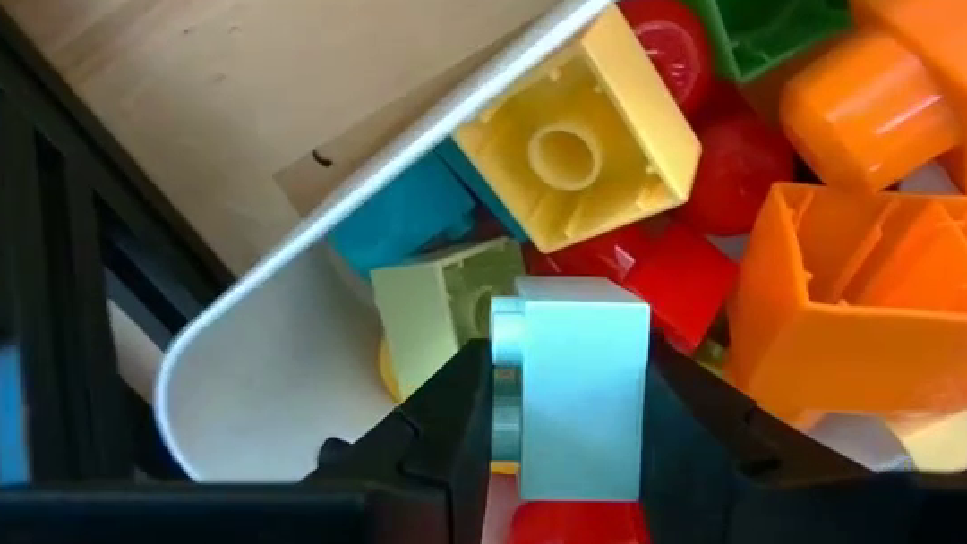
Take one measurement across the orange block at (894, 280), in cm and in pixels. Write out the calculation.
True size ≈ 4.4 cm
Opposite edges: (894, 194), (894, 412)
Size in pixels = 412 − 194 = 218 px
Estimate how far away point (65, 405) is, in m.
0.107
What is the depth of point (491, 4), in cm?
14.5
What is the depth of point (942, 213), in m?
0.108
